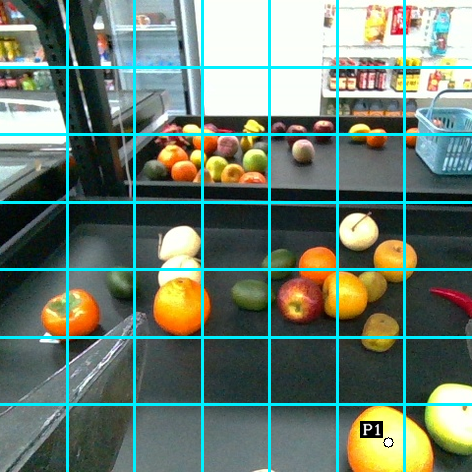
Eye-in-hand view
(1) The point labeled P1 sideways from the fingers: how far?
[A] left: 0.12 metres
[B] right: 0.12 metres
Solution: [B] right: 0.12 metres
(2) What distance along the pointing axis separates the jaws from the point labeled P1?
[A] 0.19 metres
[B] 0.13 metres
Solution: [A] 0.19 metres
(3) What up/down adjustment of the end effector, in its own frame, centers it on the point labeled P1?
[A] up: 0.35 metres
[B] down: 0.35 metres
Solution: [B] down: 0.35 metres
